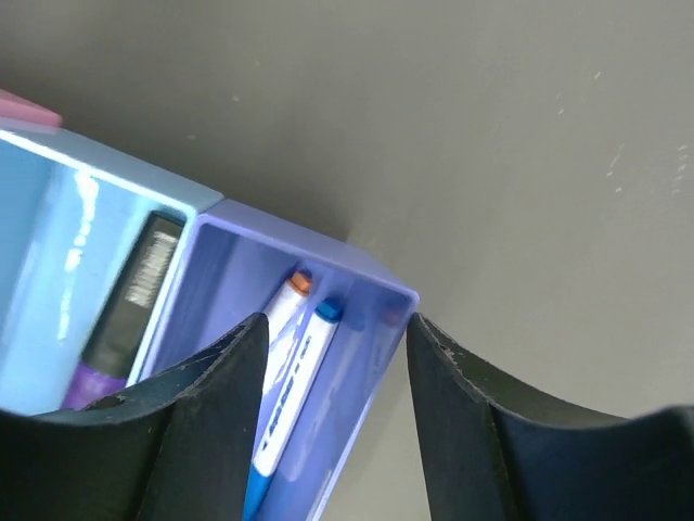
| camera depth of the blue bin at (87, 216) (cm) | 20 |
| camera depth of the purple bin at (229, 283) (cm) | 22 |
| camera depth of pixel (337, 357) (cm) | 21 |
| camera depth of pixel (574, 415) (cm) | 7 |
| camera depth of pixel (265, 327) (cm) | 14 |
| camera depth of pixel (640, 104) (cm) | 25 |
